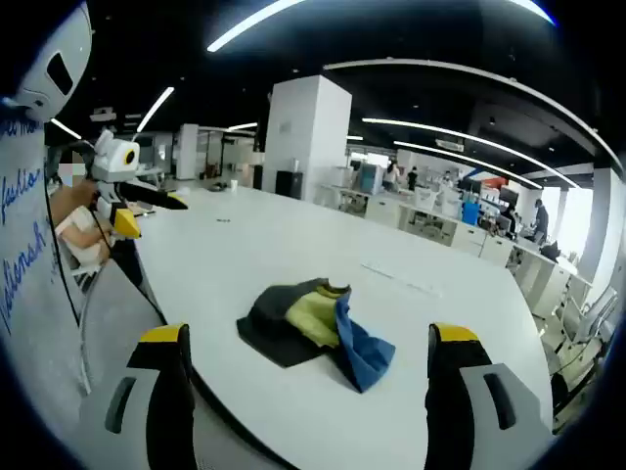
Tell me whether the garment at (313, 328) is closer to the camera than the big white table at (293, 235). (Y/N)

Y

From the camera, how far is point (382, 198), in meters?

2.449 m

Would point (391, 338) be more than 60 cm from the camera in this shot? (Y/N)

N

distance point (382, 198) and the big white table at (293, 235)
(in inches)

76.0 in

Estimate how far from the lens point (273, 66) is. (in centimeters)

251.4 cm

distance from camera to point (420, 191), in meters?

2.200 m

